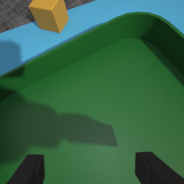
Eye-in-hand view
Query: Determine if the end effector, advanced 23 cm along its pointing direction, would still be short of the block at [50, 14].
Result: no
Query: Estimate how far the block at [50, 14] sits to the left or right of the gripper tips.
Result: left 3.9 cm
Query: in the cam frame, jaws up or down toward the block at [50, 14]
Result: up
